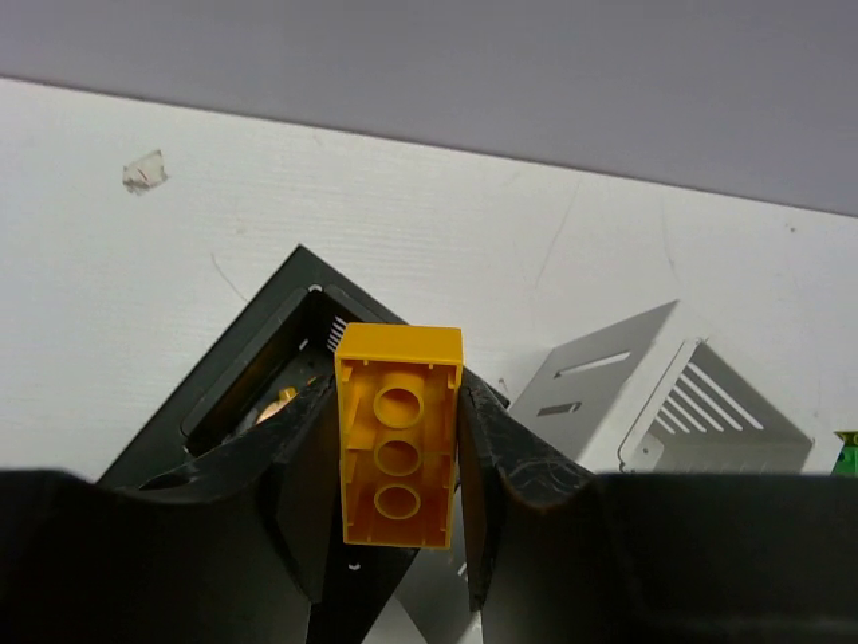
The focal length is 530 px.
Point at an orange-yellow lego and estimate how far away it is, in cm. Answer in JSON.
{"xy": [397, 372], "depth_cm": 13.6}
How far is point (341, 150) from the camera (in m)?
0.364
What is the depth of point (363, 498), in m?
0.144
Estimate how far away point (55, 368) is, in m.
0.294
